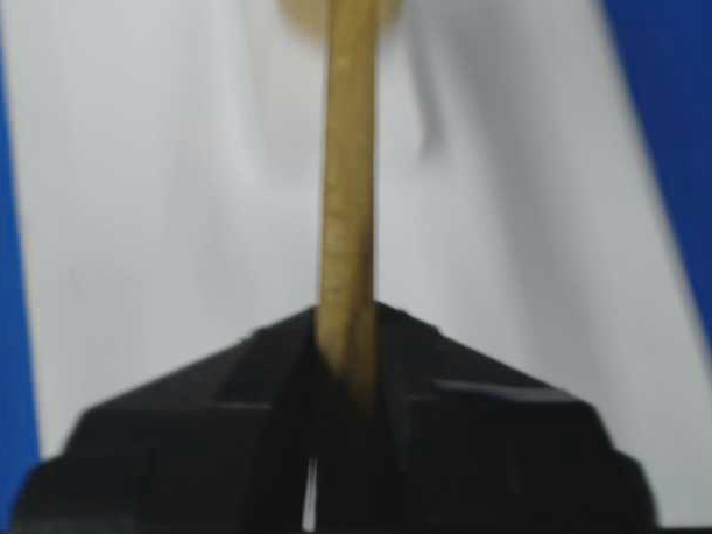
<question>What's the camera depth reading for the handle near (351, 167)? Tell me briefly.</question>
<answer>Depth: 13.5 centimeters.</answer>
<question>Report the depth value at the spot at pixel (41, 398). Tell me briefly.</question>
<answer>25.8 centimeters from the camera.</answer>
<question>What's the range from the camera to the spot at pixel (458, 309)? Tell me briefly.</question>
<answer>The spot at pixel (458, 309) sits about 27.9 centimeters away.</answer>
